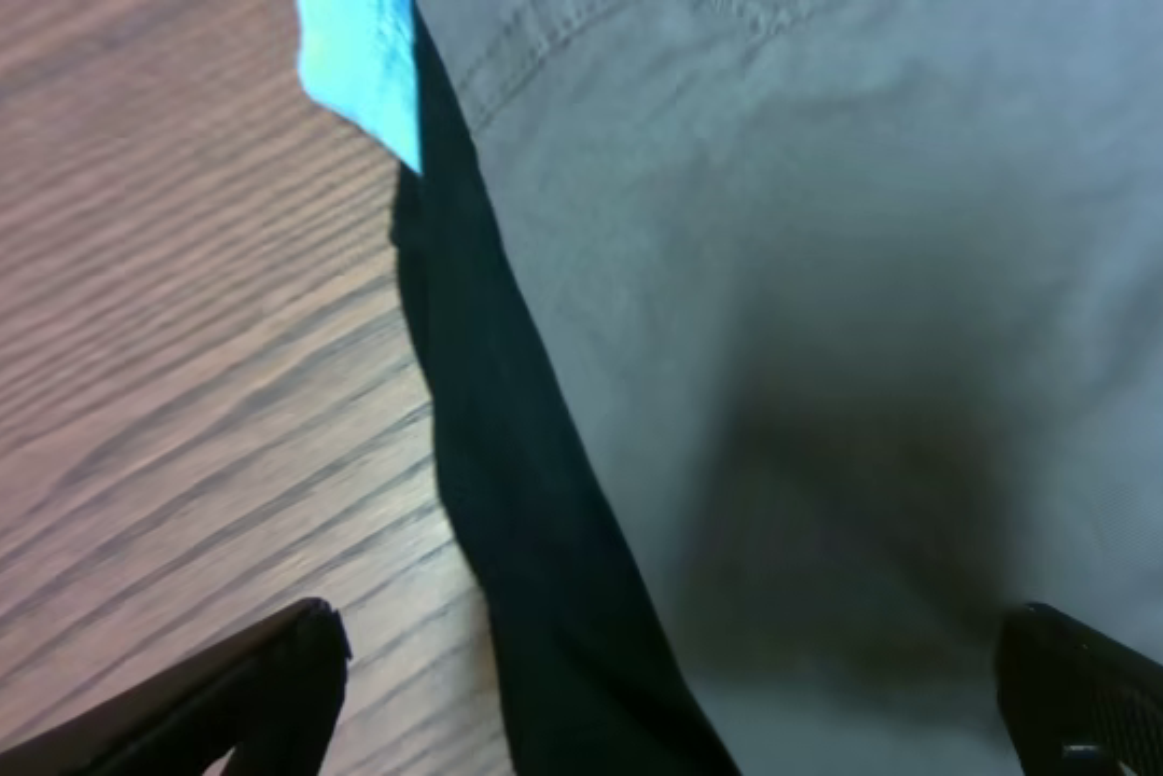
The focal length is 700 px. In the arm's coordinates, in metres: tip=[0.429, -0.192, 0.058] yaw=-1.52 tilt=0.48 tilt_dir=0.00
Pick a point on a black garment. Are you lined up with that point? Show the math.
Black garment: at (601, 712)
Spot straight below the gripper: (665, 590)
Offset right in the image ≈ -0.011 m
Offset up in the image ≈ -0.025 m
Image right, in the arm's axes = (cos(yaw), sin(yaw)) = (cos(-1.52), sin(-1.52)) = (0.051, -0.999)
Image up, in the arm's axes = (-sin(yaw), cos(yaw)) = (0.999, 0.051)
Move = offset right * image right + offset up * image up = -0.011 * (0.051, -0.999) + (-0.025) * (0.999, 0.051) = (-0.026, 0.010) m
Goal = tip + move = (0.429, -0.192) + (-0.026, 0.010) = (0.403, -0.182) m
Length of the move = sqrt((-0.026)^2 + 0.010^2) = 0.028 m
Lined up (within 0.02 m)? 0.028 >= 0.02, so no
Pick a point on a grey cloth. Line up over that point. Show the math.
Grey cloth: at (937, 244)
Spot straight below the gripper: (665, 590)
Offset right in the image ≈ 0.045 m
Offset up in the image ≈ 0.060 m
Image right, in the arm's axes = (cos(yaw), sin(yaw)) = (cos(-1.52), sin(-1.52)) = (0.051, -0.999)
Image up, in the arm's axes = (-sin(yaw), cos(yaw)) = (0.999, 0.051)
Move = offset right * image right + offset up * image up = 0.045 * (0.051, -0.999) + 0.060 * (0.999, 0.051) = (0.062, -0.042) m
Goal = tip + move = (0.429, -0.192) + (0.062, -0.042) = (0.491, -0.234) m
Length of the move = sqrt(0.062^2 + (-0.042)^2) = 0.075 m
Lined up to begin with (within 0.02 m)? 0.075 >= 0.02, so no
